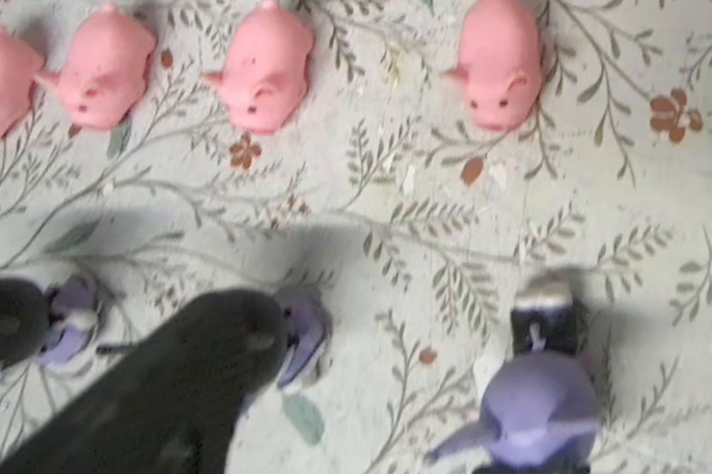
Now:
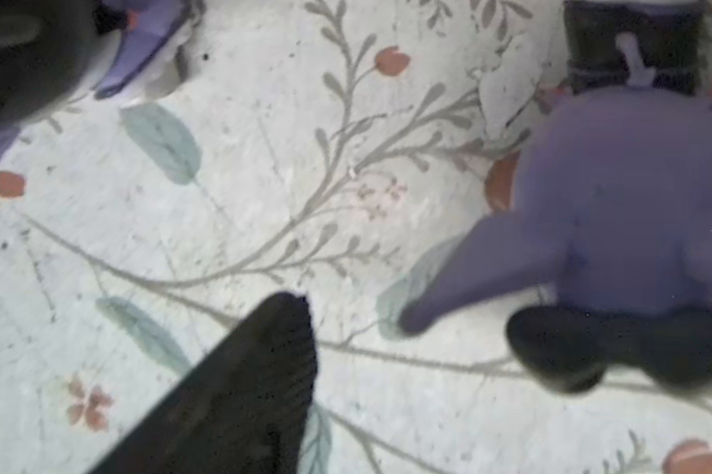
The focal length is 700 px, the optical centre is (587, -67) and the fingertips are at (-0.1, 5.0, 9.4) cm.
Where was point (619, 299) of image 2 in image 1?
[524, 456]
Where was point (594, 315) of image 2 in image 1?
[512, 468]
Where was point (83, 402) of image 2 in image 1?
out of view
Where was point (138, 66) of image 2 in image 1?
[299, 369]
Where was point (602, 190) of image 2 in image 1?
[514, 397]
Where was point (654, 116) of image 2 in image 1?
[539, 362]
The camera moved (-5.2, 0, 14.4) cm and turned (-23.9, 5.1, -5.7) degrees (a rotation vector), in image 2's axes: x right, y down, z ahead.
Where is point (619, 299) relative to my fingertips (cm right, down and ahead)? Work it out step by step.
Same point in image 1: (524, 456)
Lens distortion: small, but non-square pixels can throw off triangulation
Depth by eye ≈ 9.0 cm
Right of the camera ≈ 0.4 cm
Down from the camera ≈ 4.4 cm
From the fingertips = (right, down, depth) - fingertips = (0.4, 4.4, 9.0) - (-0.1, 5.0, 9.4) = (0.5, -0.6, -0.4) cm
Between the fingers? yes
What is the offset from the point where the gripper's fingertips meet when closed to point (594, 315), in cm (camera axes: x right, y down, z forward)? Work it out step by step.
Same point in image 1: (512, 468)
Lens distortion: small, but non-square pixels can throw off triangulation
Depth by eye ≈ 9.1 cm
Right of the camera ≈ 0.1 cm
Down from the camera ≈ 4.6 cm
From the fingertips = (right, down, depth) - fingertips = (0.1, 4.6, 9.1) - (-0.1, 5.0, 9.4) = (0.2, -0.4, -0.3) cm
Between the fingers? yes
